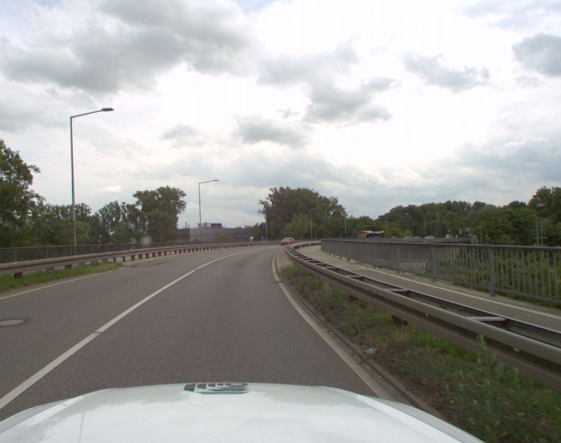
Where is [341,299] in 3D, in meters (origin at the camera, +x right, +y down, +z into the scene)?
(1.14, 1.56, 8.20)

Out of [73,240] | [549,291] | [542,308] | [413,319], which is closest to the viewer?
[413,319]

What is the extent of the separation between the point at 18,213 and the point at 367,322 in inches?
825

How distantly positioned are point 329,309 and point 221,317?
205 centimetres

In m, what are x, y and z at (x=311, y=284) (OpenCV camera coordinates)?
(0.65, 1.54, 9.91)

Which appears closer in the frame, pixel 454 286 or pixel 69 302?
pixel 69 302

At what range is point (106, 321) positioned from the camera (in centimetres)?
671

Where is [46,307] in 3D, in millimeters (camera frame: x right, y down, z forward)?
(-5188, 1864, 7837)

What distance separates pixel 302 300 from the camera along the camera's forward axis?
30.5 ft

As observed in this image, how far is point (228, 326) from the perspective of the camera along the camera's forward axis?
22.0ft

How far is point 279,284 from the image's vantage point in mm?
12491

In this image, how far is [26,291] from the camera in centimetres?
984

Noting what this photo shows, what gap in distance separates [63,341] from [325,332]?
4.12 m

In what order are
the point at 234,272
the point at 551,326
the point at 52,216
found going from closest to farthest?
the point at 551,326
the point at 234,272
the point at 52,216

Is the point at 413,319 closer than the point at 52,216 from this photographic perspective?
Yes

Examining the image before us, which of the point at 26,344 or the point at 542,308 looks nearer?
the point at 26,344

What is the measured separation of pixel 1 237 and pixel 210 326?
19.3 metres

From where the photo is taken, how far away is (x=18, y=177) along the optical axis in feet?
66.9

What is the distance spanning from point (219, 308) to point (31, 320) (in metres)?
3.72

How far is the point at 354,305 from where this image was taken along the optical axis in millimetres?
7607

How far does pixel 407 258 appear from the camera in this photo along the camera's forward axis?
12.6 metres

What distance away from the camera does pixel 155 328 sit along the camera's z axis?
6.38m

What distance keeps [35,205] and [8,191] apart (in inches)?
73.3
